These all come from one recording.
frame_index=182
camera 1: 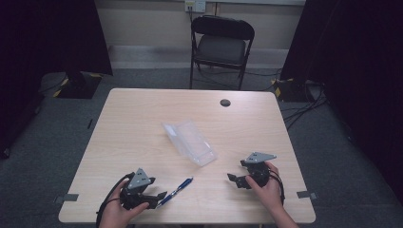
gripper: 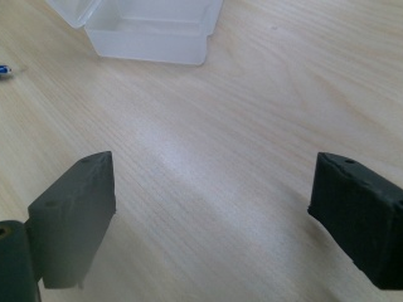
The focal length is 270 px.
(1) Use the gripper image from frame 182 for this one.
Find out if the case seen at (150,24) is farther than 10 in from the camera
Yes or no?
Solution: no
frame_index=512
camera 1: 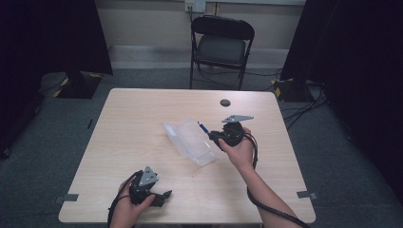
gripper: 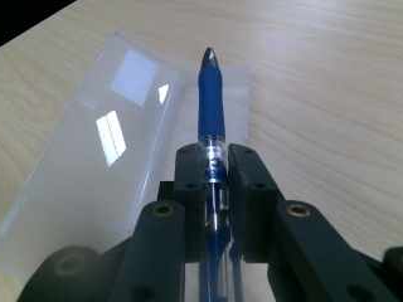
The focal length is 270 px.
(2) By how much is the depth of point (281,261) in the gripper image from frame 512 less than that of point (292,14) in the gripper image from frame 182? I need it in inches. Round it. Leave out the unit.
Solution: 4
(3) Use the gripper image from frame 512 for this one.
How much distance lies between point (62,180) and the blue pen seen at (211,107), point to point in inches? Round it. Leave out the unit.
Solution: 4
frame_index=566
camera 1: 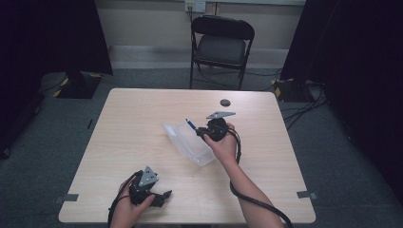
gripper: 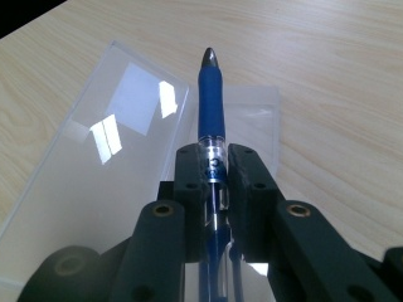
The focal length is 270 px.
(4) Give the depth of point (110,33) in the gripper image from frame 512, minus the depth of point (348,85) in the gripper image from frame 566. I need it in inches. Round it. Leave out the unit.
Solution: 6
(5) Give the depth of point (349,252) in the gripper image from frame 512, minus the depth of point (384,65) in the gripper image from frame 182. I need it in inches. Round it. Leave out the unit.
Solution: -4
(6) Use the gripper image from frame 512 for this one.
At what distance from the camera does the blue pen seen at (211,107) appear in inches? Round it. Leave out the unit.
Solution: 4
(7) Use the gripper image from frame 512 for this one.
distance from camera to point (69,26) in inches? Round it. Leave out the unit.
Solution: 16
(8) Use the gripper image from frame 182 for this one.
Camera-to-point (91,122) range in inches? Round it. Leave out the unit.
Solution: 6
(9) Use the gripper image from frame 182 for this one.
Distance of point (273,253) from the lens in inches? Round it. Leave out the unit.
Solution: 4
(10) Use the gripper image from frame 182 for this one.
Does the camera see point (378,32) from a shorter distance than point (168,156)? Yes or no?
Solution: no
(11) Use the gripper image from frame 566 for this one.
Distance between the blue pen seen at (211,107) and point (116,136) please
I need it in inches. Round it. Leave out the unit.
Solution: 3
